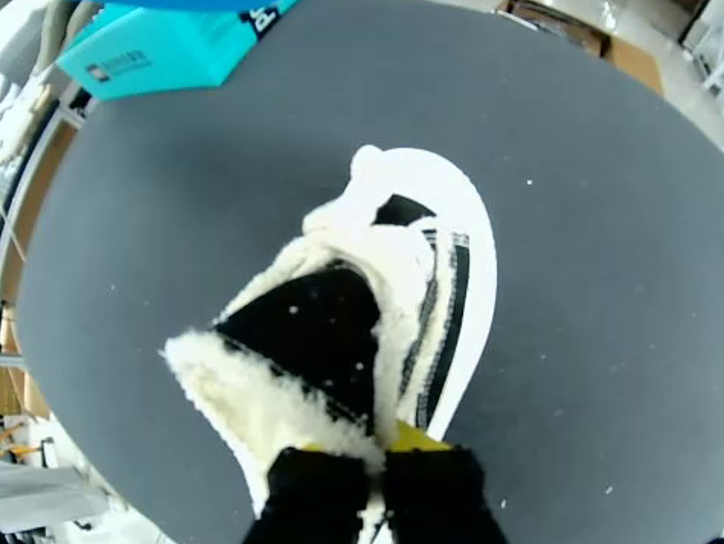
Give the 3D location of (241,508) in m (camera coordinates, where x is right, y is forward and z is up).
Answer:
(-0.102, 0.196, -0.191)

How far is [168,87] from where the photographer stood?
12.42 inches

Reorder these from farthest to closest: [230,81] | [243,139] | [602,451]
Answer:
[230,81]
[243,139]
[602,451]

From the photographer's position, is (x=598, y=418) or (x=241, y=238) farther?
(x=241, y=238)

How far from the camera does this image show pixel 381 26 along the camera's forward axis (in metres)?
0.29

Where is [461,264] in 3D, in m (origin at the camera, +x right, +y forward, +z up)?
(0.066, 0.206, 0.005)

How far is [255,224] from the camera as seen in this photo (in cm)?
24.7

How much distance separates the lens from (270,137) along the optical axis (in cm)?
26.7

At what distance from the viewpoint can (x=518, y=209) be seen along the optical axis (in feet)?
0.71

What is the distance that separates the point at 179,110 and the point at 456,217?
34.3 centimetres

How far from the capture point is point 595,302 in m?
0.19

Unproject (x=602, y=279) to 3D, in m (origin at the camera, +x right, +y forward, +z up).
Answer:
(0.183, 0.194, -0.003)

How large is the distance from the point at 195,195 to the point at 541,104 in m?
0.34

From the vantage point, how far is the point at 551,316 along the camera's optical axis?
195 mm

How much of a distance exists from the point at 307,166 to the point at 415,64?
15.3cm

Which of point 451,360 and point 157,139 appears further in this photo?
point 157,139

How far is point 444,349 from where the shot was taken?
0.648 feet

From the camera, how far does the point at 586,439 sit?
0.17 meters

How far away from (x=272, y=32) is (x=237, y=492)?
502mm

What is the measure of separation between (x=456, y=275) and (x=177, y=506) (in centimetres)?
32.3

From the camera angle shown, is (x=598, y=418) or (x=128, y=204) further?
(x=128, y=204)

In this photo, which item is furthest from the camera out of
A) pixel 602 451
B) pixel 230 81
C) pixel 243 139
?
pixel 230 81

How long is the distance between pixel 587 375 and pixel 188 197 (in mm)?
371
